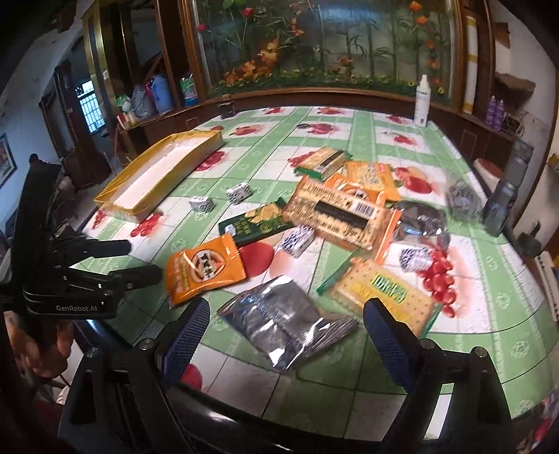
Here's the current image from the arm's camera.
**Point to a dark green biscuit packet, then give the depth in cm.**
(260,222), 25 centimetres

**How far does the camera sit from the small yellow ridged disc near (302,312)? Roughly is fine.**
I can't answer that: there isn't a small yellow ridged disc in the photo.

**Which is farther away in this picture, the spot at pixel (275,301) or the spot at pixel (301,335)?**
the spot at pixel (275,301)

